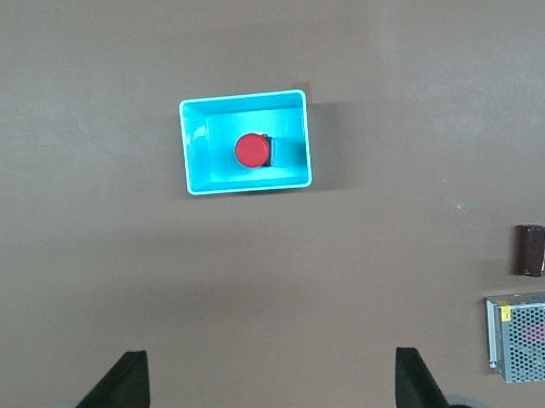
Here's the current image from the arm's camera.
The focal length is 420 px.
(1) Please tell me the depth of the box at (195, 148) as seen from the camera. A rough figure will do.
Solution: 51 cm
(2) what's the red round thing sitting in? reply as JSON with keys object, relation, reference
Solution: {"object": "red round thing", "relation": "in", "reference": "cyan tray"}
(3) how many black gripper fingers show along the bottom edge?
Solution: two
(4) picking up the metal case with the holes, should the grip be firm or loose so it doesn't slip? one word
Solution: firm
